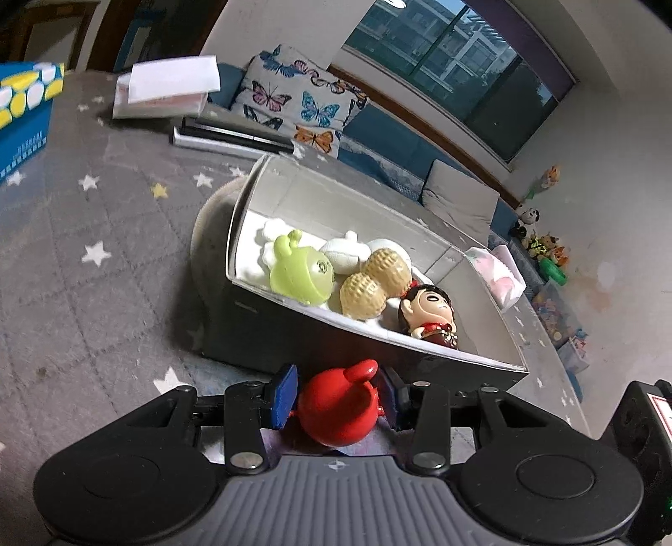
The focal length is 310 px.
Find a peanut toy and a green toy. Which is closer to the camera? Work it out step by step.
Peanut toy: pixel (376, 284), depth ~ 25.5 cm
Green toy: pixel (300, 269), depth ~ 20.7 cm
Compare the depths: 20.7 < 25.5
Closer to the camera: green toy
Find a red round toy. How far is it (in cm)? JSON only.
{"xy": [338, 410], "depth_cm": 15.4}
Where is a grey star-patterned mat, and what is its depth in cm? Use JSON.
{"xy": [84, 252], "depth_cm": 16.6}
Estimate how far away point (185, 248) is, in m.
0.23
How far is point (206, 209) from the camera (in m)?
0.27
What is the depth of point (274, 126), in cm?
128.7
